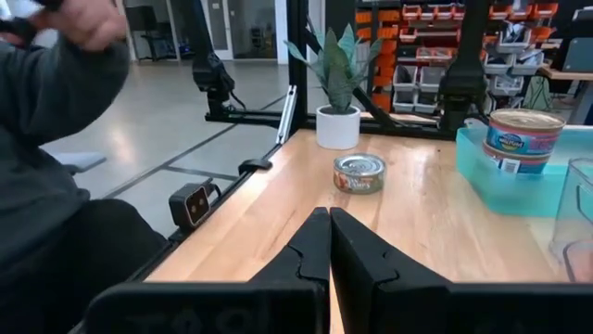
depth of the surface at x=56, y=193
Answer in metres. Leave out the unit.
0.477
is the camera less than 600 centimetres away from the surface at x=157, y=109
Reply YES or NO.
YES.
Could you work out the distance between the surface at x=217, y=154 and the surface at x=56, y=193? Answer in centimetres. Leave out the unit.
223.6
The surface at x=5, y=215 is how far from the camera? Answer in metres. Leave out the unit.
0.409
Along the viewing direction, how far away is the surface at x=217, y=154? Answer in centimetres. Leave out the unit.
268.2
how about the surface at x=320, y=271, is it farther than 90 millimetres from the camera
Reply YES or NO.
NO.
